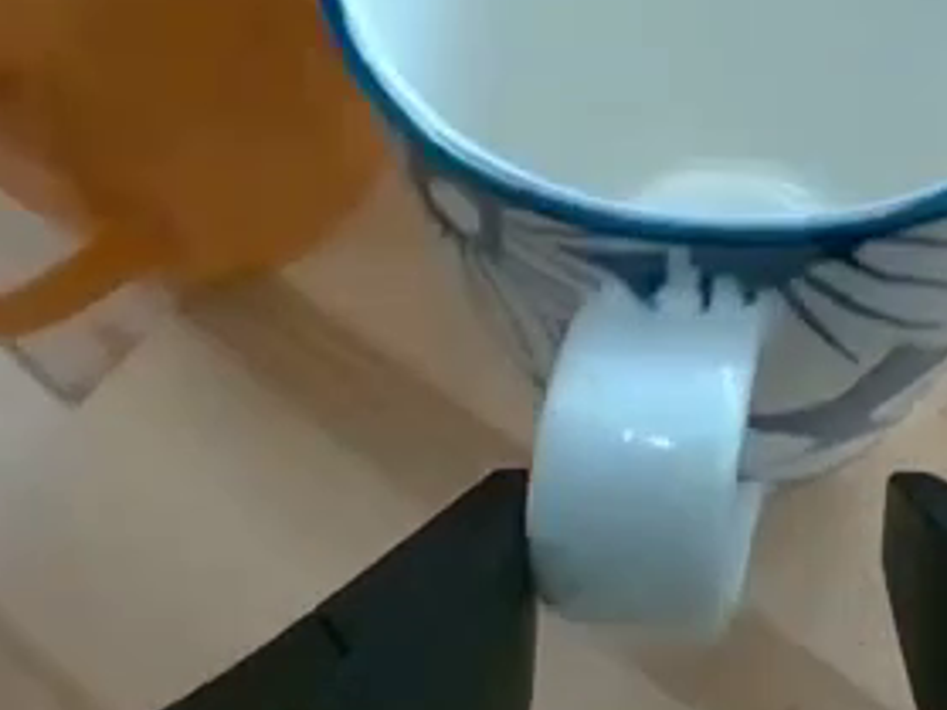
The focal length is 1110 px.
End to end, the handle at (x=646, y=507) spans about 30 millimetres.
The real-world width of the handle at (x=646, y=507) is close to 17 millimetres.
